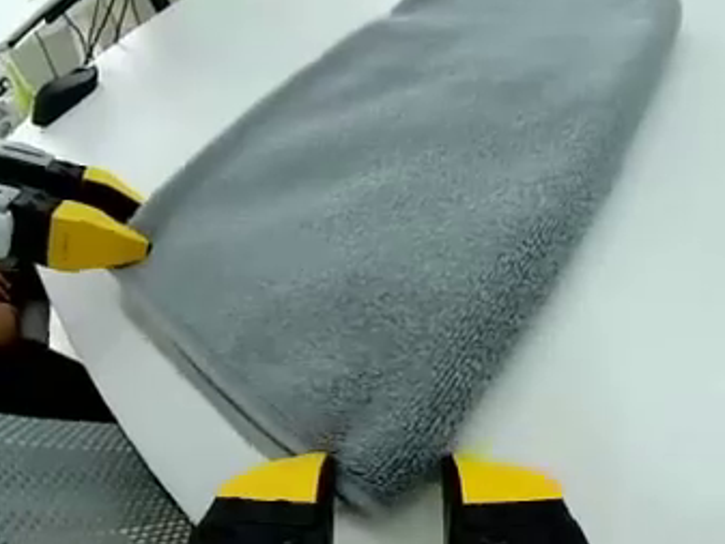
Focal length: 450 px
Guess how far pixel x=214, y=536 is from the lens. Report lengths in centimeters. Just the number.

7

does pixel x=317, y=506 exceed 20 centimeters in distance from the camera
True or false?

False

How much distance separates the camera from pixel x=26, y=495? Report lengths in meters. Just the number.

0.11

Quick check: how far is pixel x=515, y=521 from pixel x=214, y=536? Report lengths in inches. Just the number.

2

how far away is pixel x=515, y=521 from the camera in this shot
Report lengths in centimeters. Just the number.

8

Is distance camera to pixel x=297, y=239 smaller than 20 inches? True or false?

True

